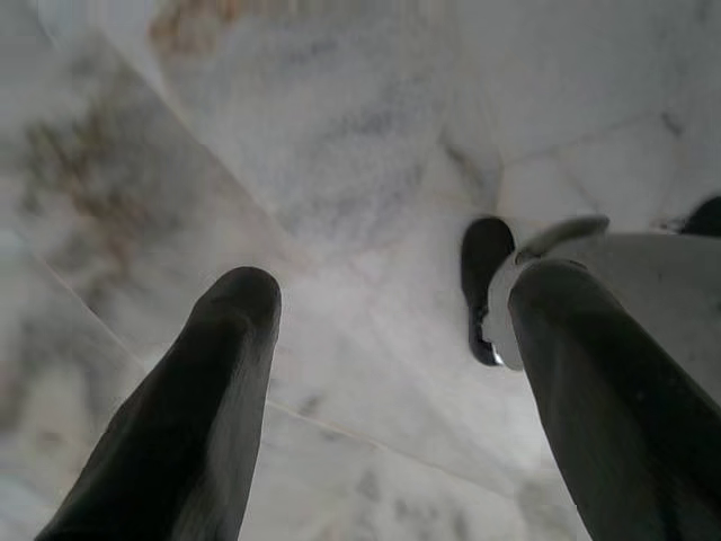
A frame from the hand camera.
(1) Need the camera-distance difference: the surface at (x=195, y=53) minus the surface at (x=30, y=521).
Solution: About -20.3 cm
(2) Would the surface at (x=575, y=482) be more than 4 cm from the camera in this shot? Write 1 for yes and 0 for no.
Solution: 1
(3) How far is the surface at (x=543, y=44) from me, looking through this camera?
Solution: About 54.8 cm
